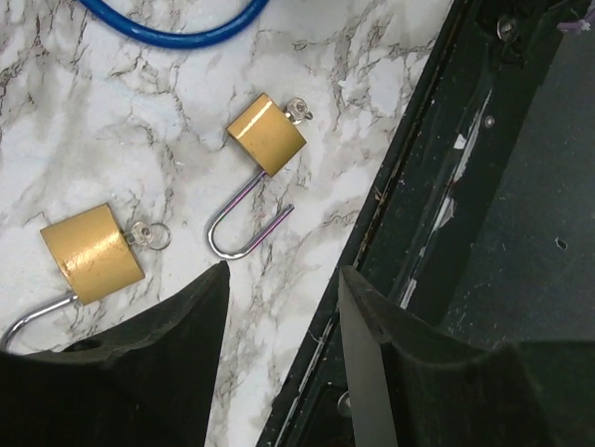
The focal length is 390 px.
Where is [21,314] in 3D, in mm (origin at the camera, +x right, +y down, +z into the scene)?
(-215, 71, 301)

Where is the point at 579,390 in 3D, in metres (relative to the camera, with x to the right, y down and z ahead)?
(0.023, 0.014, 0.031)

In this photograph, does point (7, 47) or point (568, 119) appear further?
point (568, 119)

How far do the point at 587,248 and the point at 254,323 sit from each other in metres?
0.453

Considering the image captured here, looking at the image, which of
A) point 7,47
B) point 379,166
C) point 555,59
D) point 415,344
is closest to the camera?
point 415,344

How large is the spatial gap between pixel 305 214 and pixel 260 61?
14.1 centimetres

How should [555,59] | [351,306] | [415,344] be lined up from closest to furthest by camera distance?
[415,344] → [351,306] → [555,59]

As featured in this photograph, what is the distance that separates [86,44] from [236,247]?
0.197m

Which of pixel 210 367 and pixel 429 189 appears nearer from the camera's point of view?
pixel 210 367

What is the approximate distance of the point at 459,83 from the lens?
0.410m

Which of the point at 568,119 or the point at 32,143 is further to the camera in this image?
the point at 568,119

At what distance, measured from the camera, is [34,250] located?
29.9 centimetres

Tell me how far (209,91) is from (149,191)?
9.7 centimetres

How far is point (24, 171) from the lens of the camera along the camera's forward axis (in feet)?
0.951

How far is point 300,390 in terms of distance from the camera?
0.398 m

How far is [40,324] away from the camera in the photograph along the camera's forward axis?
0.306 meters

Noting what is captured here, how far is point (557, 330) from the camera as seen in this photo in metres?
0.511

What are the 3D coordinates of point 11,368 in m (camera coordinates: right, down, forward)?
(-0.029, 0.015, 0.040)

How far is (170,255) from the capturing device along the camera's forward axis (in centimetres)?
33.3

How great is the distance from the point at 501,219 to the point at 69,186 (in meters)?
0.443

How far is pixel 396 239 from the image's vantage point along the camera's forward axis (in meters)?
0.410

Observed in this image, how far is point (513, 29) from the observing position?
1.350 ft

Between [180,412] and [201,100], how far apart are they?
28.4 cm
